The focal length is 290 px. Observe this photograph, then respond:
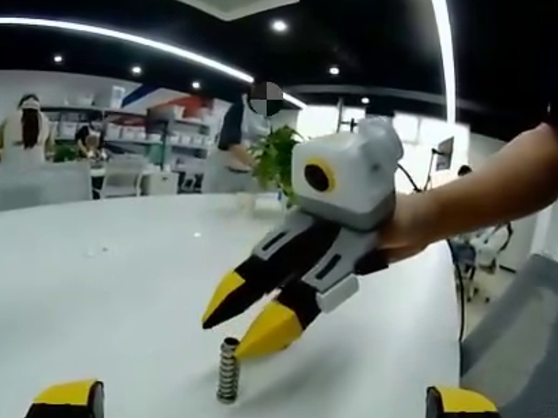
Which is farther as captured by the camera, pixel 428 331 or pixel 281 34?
pixel 281 34

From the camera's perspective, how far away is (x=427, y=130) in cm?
466.2

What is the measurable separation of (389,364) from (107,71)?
5.680 meters

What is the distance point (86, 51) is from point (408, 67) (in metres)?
5.192

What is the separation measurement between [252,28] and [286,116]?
8.425 feet

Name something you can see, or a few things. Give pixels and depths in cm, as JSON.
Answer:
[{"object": "spring", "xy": [230, 370], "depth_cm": 18.6}]

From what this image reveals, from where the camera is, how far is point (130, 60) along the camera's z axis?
4.313 m

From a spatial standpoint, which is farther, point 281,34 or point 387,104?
point 387,104

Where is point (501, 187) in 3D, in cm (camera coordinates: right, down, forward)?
(21.7, -3.1, 22.3)

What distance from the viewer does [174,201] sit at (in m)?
1.150

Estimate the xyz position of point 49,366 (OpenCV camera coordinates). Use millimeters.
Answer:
(-201, 127, 165)

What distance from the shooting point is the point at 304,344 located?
284 mm

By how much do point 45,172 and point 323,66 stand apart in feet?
14.611

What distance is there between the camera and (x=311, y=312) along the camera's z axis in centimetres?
18.6

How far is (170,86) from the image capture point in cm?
501.1

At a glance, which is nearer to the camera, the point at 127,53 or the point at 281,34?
the point at 281,34

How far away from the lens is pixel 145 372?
0.199m

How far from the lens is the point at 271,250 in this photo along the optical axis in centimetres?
22.8
